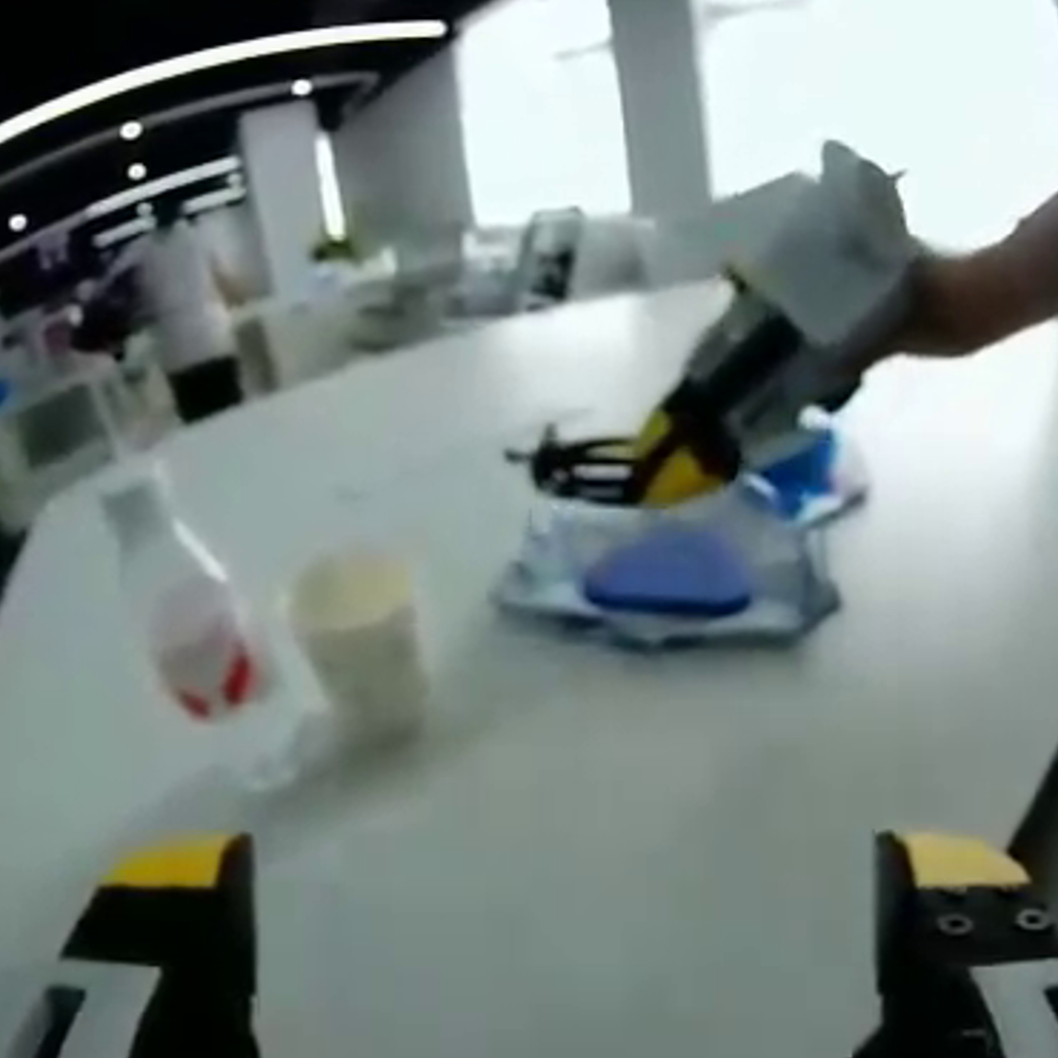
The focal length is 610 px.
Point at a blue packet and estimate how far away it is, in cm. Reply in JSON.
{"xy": [681, 573], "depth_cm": 38.8}
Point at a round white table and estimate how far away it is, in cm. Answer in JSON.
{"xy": [619, 833], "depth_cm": 25.4}
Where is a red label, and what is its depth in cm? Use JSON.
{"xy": [213, 679], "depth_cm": 23.9}
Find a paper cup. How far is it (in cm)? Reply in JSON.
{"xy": [364, 633], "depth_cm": 26.3}
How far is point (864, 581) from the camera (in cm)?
37.7
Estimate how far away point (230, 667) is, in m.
0.243
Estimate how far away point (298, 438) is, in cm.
73.8
